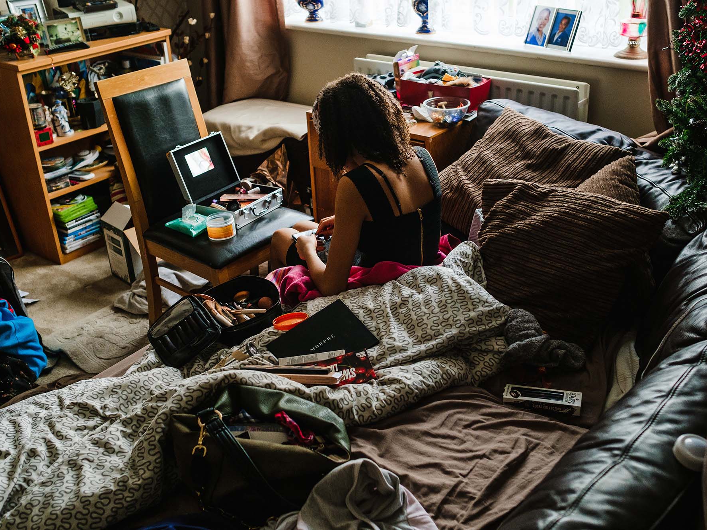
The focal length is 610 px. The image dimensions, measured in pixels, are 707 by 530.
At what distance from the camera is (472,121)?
256cm

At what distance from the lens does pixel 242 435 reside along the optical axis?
1217 mm

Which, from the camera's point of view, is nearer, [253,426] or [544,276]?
[253,426]

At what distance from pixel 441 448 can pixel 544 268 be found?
0.58 m

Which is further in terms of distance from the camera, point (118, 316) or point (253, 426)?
point (118, 316)

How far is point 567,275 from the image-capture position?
156 centimetres

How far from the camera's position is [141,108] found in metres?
2.29

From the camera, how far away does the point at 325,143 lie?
1.87 m

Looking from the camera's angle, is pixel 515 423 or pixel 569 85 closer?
pixel 515 423

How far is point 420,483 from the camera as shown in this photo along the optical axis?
1.16 m

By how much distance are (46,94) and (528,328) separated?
267 cm

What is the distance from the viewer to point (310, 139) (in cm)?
273

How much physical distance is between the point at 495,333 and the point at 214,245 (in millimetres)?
1119

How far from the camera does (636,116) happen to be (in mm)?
2516

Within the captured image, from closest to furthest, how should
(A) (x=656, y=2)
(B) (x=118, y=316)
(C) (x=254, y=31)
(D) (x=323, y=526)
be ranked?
(D) (x=323, y=526), (A) (x=656, y=2), (B) (x=118, y=316), (C) (x=254, y=31)

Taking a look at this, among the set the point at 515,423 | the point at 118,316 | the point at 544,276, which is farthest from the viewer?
the point at 118,316

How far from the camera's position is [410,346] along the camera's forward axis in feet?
4.90

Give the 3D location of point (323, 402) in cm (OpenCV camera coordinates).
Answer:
(-6, 29, 131)

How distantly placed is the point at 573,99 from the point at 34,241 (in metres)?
2.73

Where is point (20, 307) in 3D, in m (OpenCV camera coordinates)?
(-1.34, 0.17, 2.46)

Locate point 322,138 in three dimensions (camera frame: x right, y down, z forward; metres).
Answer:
(-0.10, -0.39, 1.88)

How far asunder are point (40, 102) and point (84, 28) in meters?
0.44

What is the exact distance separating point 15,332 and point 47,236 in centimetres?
95
